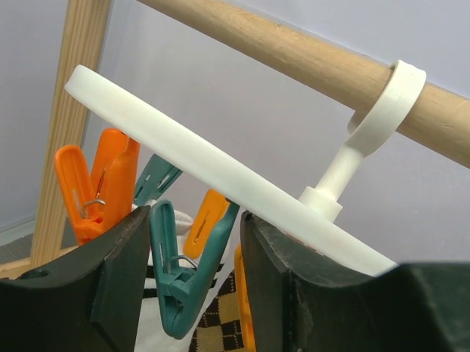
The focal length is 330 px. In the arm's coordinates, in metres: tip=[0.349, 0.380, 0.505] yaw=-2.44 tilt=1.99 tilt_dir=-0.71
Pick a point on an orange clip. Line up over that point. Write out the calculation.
Orange clip: pixel (96, 193)
Spot straight below the gripper: (177, 255)
Gap right in the picture ≈ -0.044 m
Gap up in the picture ≈ 0.003 m
Picture right, in the arm's axes = (cos(yaw), sin(yaw)) = (cos(-2.44), sin(-2.44)) = (-0.764, -0.645)
Picture up, in the arm's axes = (-sin(yaw), cos(yaw)) = (0.645, -0.764)
Move = gap right × picture right + gap up × picture up = -0.044 × (-0.764, -0.645) + 0.003 × (0.645, -0.764) = (0.036, 0.026) m
New position = tip + move = (0.349, 0.380) + (0.036, 0.026) = (0.385, 0.406) m
Distance to move = √(0.036² + 0.026²) = 0.044 m
Lined up to begin with (within 0.02 m)? 0.044 ≥ 0.02, so no
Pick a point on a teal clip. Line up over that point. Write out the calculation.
Teal clip: pixel (183, 282)
Spot straight below the gripper: (177, 255)
Gap right in the picture ≈ 0.006 m
Gap up in the picture ≈ -0.010 m
Picture right, in the arm's axes = (cos(yaw), sin(yaw)) = (cos(-2.44), sin(-2.44)) = (-0.764, -0.645)
Picture up, in the arm's axes = (-sin(yaw), cos(yaw)) = (0.645, -0.764)
Move = gap right × picture right + gap up × picture up = 0.006 × (-0.764, -0.645) + (-0.010) × (0.645, -0.764) = (-0.011, 0.004) m
New position = tip + move = (0.349, 0.380) + (-0.011, 0.004) = (0.338, 0.384) m
Distance to move = √((-0.011)² + 0.004²) = 0.012 m
Lined up to begin with (within 0.02 m)? 0.012 < 0.02, so yes
